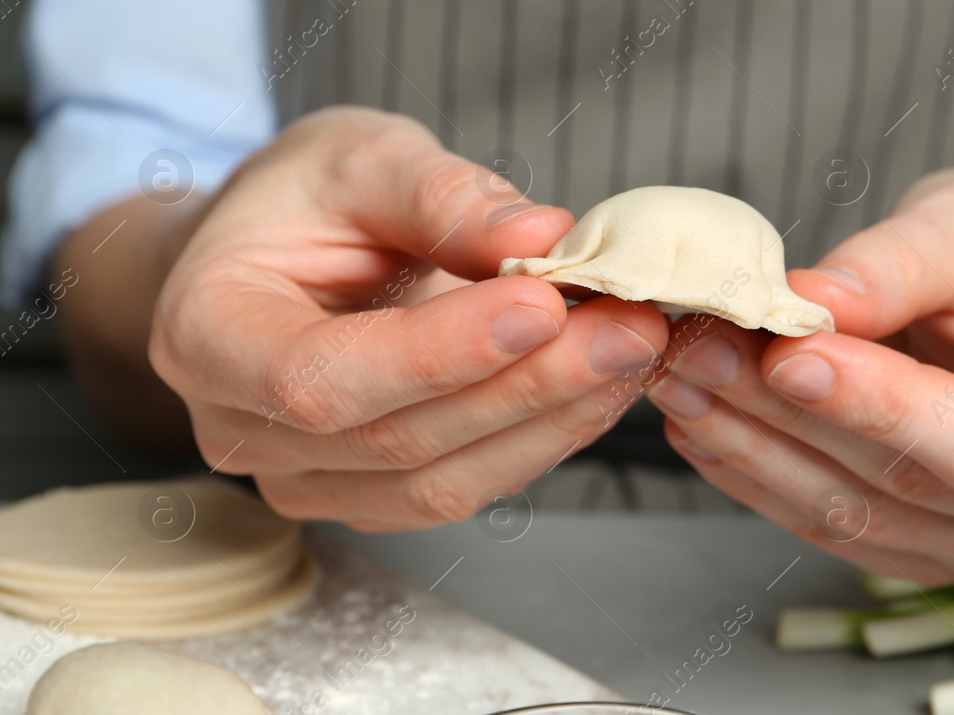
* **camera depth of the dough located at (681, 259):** 37.1 centimeters
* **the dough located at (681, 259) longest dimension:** 7.2 centimeters
